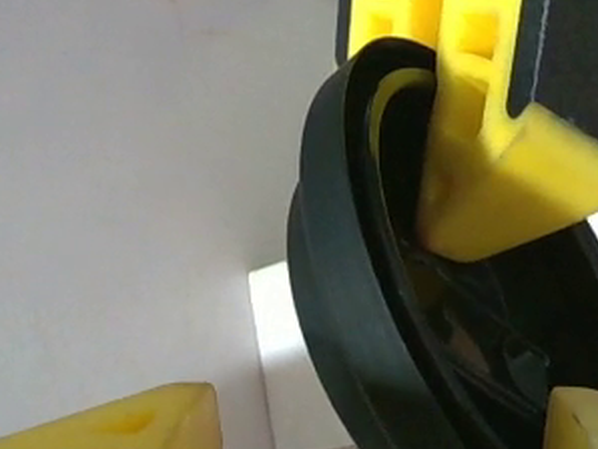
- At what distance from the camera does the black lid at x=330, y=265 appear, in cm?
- About 9.9 cm
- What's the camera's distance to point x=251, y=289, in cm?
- About 48.8 cm
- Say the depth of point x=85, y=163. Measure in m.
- About 0.423 m
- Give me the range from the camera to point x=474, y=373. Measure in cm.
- About 13.1 cm
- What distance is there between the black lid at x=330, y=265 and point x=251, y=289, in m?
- About 0.392 m
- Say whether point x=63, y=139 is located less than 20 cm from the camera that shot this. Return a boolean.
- False
